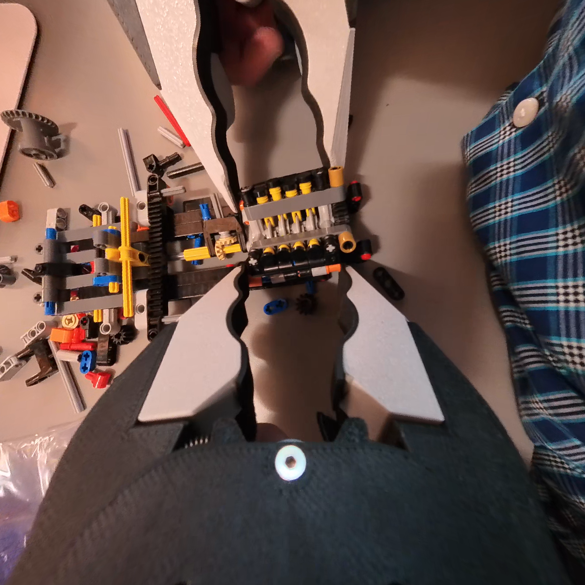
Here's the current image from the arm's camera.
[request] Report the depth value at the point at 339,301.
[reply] 0.153 metres
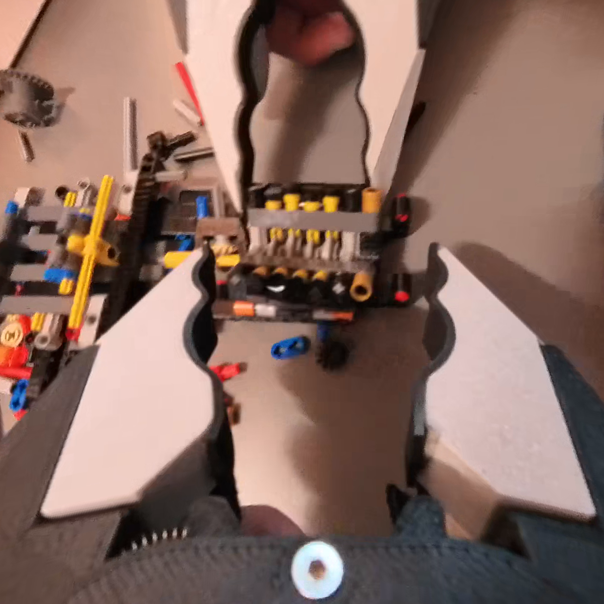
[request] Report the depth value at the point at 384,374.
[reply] 0.169 metres
